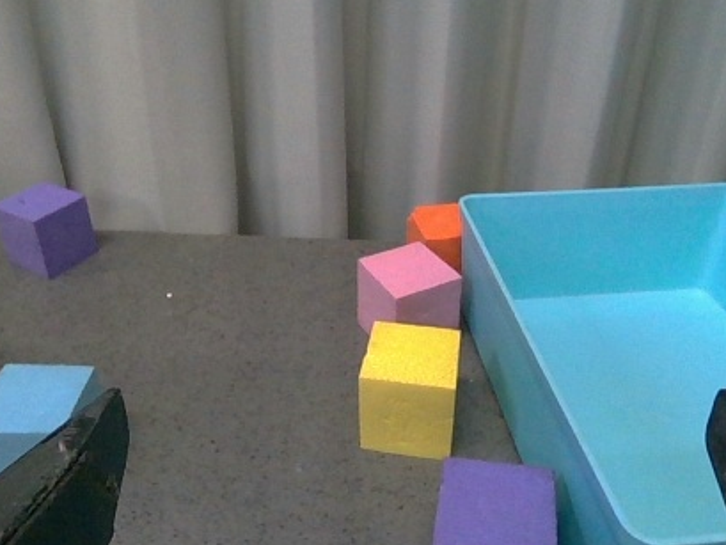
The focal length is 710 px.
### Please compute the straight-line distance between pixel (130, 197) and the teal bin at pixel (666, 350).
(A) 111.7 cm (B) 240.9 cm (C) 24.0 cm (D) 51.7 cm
(D)

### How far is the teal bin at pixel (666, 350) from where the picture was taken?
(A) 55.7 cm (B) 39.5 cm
(A)

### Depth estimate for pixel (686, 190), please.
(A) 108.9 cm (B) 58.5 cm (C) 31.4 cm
(B)

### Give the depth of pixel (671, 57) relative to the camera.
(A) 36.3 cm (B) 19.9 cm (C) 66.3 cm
(C)

